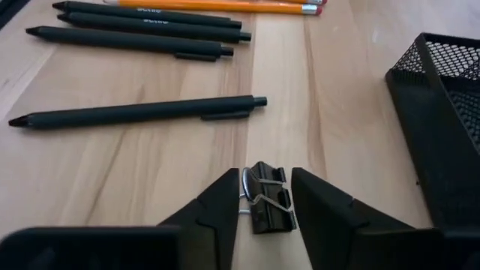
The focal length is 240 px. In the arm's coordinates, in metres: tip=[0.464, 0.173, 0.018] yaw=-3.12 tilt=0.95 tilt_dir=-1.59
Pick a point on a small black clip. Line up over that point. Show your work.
Small black clip: pixel (268, 204)
Going straight down, the gripper lands at: (259, 191)
Gap right in the picture ≈ 0.004 m
Gap up in the picture ≈ -0.007 m
Picture right, in the arm's axes = (cos(yaw), sin(yaw)) = (cos(-3.12), sin(-3.12)) = (-1.000, -0.022)
Picture up, in the arm's axes = (-sin(yaw), cos(yaw)) = (0.022, -1.000)
Move = gap right × picture right + gap up × picture up = 0.004 × (-1.000, -0.022) + (-0.007) × (0.022, -1.000) = (-0.004, 0.007) m
New position = tip + move = (0.464, 0.173) + (-0.004, 0.007) = (0.460, 0.180) m
Length of the move = √((-0.004)² + 0.007²) = 0.008 m
Lined up already (within 0.02 m)? 0.008 < 0.02, so yes
